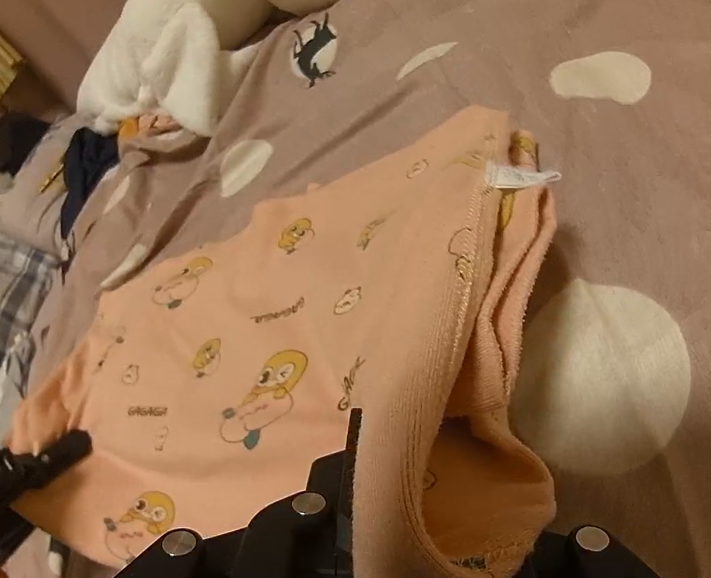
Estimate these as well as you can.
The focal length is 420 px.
Which lies at a shorter distance from the camera: the spot at (x=174, y=496) or the spot at (x=624, y=2)? Reply in plain English. -> The spot at (x=174, y=496) is closest.
What depth does the camera see the spot at (x=130, y=377) at? Reply in plain English. -> I'd say 22.4 cm.
Which one is more distant from the lens: the spot at (x=640, y=48) or the spot at (x=666, y=354)? Reply in plain English. -> That would be the spot at (x=640, y=48).
